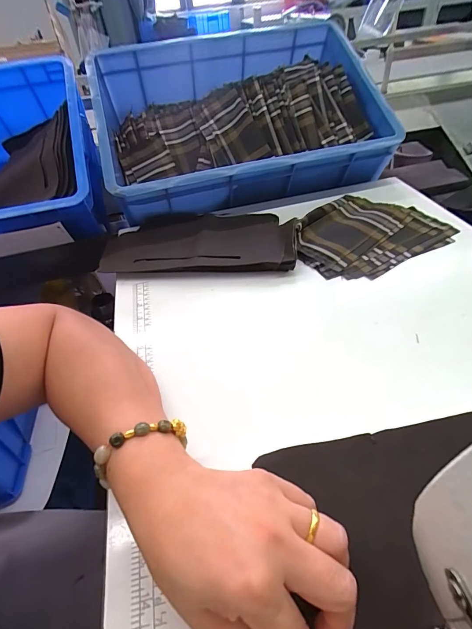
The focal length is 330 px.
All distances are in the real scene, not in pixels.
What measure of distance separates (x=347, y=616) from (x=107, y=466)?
0.166 metres

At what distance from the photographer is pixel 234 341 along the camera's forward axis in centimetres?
50.9

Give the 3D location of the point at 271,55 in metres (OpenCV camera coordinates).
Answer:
(0.078, -0.575, 0.741)

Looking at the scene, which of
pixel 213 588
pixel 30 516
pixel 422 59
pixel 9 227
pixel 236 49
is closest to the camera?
pixel 213 588

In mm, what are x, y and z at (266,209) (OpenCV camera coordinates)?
(55, -189, 599)

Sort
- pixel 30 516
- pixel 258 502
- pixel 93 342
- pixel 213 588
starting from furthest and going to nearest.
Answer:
pixel 30 516, pixel 93 342, pixel 258 502, pixel 213 588

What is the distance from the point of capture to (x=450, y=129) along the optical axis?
34.32 inches

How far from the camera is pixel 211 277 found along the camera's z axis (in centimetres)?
46.7

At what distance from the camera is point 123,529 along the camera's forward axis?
0.247 metres

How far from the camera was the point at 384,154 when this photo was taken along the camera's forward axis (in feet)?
2.014

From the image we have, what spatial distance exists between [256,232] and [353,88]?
1.264 feet

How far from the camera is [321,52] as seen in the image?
77.6cm

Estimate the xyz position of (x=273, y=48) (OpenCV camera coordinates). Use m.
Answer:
(0.079, -0.572, 0.717)

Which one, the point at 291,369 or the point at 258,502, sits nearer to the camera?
the point at 258,502

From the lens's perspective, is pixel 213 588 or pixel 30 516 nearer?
pixel 213 588

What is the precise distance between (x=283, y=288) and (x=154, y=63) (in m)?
0.557

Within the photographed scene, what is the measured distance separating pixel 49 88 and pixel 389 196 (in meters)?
0.667

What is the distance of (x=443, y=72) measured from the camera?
951mm

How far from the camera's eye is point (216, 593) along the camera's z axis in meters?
0.164

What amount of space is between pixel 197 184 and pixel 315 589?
0.536m

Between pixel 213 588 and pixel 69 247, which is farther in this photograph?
pixel 69 247

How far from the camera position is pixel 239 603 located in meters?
0.160
